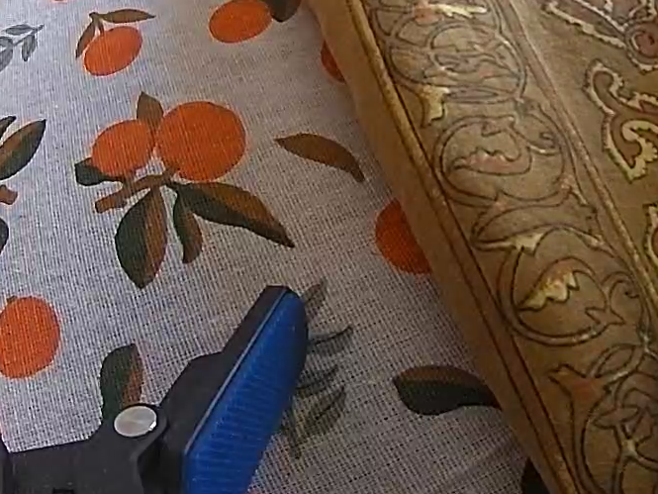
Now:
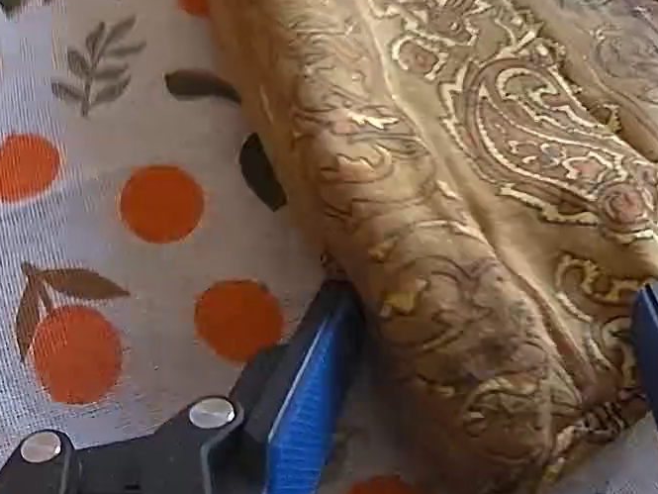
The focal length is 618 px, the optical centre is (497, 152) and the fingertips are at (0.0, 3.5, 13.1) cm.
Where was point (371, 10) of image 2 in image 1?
[655, 260]
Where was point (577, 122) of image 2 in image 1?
out of view
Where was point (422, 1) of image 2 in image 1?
out of view
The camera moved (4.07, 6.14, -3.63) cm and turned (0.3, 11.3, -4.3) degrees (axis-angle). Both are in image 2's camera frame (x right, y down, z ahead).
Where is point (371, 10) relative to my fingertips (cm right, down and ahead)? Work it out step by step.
Same point in image 1: (655, 260)
Lens distortion: small
Without the rotation = (655, 260) rotated by (-0.3, -11.3, 4.3) degrees = (522, 267)
Parallax in y = 267 - 10 = 257 px
Pixels from centre = 267 - 152 = 115 px
Depth = (focal length * move down - pixels from centre * move ahead) / parallax = (618 * 6.14 - 115 * (-3.63)) / 257 = (3794.52 - (-417.45)) / 257 = 4211.97 / 257 = 16.4 cm
Right of the camera ≈ -3.5 cm
Down from the camera ≈ -3.9 cm
From the fingertips = (right, down, depth) - fingertips = (-3.5, -3.9, 16.4) - (0.0, 3.5, 13.1) = (-3.5, -7.4, 3.3) cm
Would closing now pinch that exact spot? no
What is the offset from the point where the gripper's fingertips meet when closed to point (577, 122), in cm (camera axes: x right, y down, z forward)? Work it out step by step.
Same point in image 1: out of view, so can't triangulate
Depth ≈ 16.0 cm
Right of the camera = (x - centre x) * depth / focal length = (577 - 497) * 16.0 / 618 = 2.1 cm
Down from the camera = (y - centre y) * depth / focal length = (122 - 152) * 16.0 / 618 = -0.8 cm
From the fingertips = (right, down, depth) - fingertips = (2.1, -0.8, 16.0) - (0.0, 3.5, 13.1) = (2.1, -4.3, 2.9) cm
Would closing now pinch that exact spot? no
